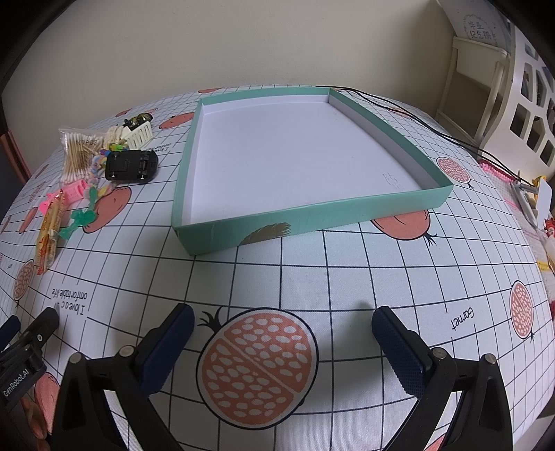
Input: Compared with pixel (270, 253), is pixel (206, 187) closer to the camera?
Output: No.
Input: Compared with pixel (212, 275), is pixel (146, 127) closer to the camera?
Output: No.
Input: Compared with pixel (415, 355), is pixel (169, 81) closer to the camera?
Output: No.
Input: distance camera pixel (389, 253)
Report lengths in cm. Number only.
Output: 13.7
